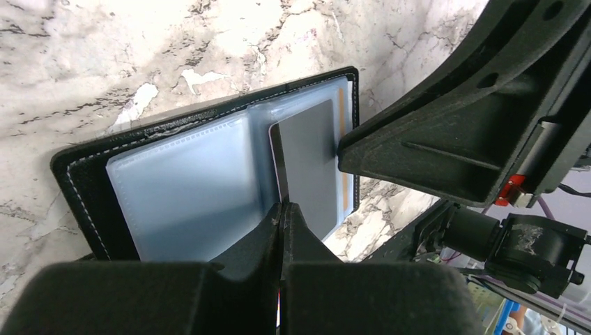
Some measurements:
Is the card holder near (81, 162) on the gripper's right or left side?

I'd say left.

